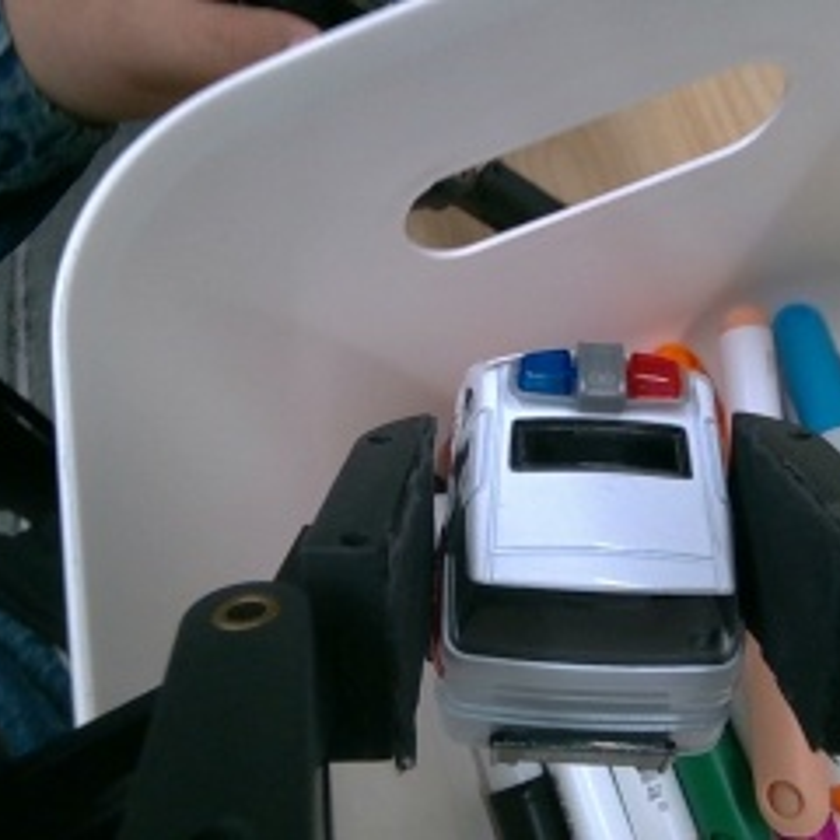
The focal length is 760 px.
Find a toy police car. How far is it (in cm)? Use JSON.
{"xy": [586, 617], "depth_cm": 8.7}
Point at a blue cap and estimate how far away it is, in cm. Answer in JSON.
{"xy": [813, 372], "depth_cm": 21.0}
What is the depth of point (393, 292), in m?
0.158
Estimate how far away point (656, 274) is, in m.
0.187
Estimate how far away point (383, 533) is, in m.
0.075
